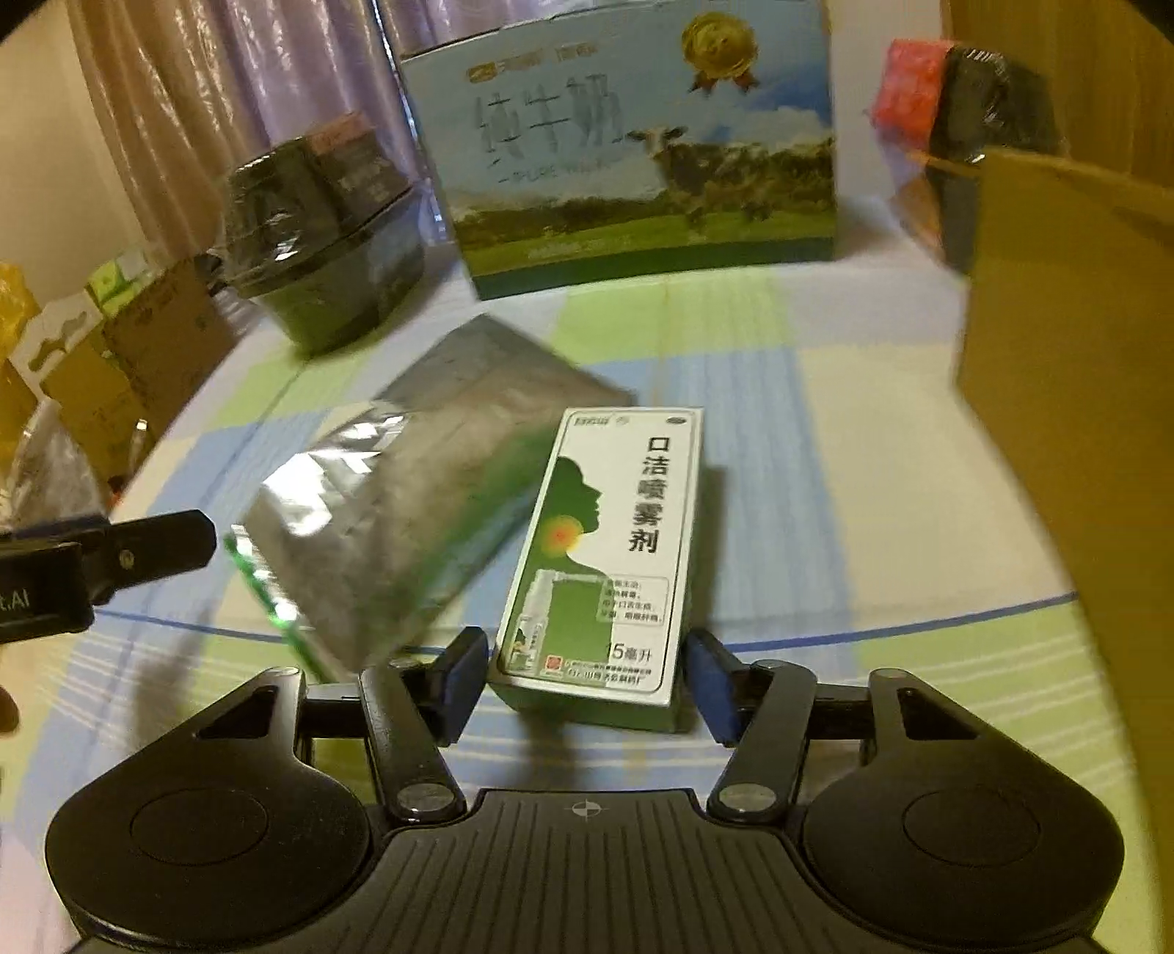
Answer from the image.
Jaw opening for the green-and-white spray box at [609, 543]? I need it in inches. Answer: 1.9 inches
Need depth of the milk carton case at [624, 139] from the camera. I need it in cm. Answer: 29.4 centimeters
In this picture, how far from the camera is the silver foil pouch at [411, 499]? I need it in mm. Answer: 196 millimeters
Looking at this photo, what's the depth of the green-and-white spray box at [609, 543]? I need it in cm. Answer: 15.3 centimeters
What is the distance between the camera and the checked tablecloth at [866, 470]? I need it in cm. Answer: 21.3 centimeters
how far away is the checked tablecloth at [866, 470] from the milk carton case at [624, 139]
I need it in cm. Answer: 25.1 centimeters
